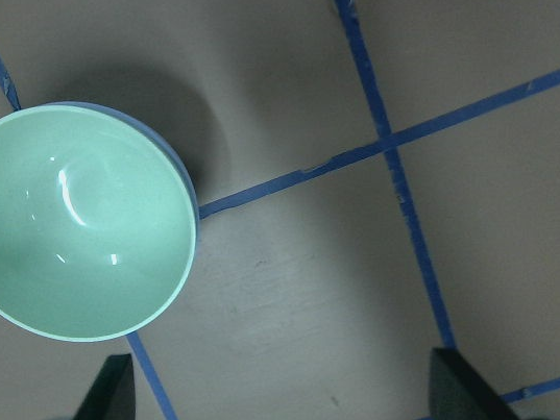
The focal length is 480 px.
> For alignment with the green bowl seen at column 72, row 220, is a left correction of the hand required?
yes
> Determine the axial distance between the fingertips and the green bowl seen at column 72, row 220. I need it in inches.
7.9
